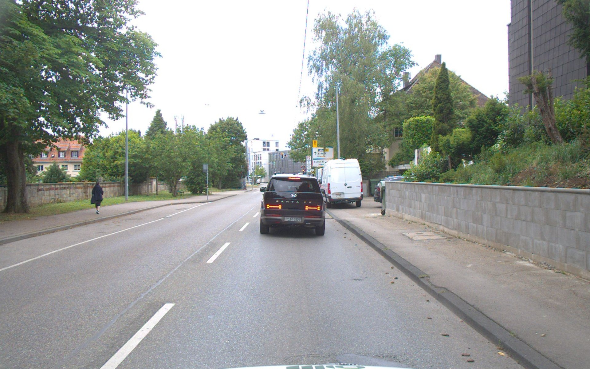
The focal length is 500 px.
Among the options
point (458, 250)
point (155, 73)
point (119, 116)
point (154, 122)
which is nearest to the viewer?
point (458, 250)

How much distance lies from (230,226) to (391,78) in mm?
30209

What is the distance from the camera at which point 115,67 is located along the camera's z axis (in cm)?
2415

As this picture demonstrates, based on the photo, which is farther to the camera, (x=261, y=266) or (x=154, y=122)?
(x=154, y=122)

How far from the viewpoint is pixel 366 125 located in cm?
4263

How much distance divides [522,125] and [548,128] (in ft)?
12.2

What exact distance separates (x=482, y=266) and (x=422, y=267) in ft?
3.14

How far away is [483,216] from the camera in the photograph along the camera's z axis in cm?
1062

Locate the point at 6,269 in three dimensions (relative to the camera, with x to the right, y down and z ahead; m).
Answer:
(-5.58, 1.59, 9.44)

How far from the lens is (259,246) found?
38.6 ft

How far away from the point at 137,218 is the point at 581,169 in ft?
61.9

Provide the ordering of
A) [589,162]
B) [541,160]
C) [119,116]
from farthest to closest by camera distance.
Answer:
[119,116] > [541,160] > [589,162]

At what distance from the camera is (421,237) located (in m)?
12.0

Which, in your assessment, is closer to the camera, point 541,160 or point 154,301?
point 154,301

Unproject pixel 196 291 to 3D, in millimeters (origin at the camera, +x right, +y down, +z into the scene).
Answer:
(-1424, 1455, 6860)

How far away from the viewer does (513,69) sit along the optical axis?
21682 millimetres

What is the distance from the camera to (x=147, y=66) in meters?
25.0

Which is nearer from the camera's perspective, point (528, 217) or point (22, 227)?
point (528, 217)

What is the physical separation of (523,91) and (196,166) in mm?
45542

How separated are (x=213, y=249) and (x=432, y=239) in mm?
5060

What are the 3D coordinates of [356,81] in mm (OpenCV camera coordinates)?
(4867, -8193, 42454)

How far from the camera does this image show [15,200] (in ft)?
77.2

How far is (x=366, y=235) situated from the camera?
13.2m
